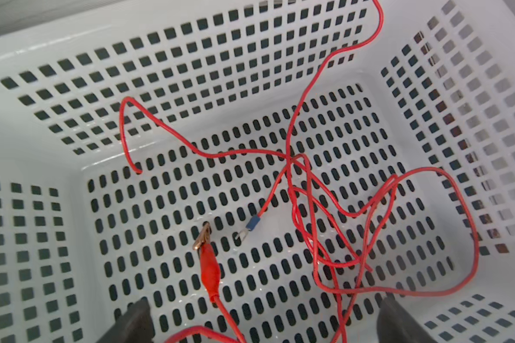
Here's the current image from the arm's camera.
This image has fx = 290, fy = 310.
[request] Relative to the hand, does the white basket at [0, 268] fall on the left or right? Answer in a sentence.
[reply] Aligning the TCP with the white basket at [0, 268] requires a shift to the left.
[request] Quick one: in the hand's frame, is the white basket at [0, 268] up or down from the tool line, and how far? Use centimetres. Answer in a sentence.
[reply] The up/down move of the end effector in its own frame that lines it up with the white basket at [0, 268] is 3.7 centimetres down.
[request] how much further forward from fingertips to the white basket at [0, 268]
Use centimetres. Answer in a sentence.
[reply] The fingertips would draw even with the white basket at [0, 268] after a forward move of 5.3 centimetres.
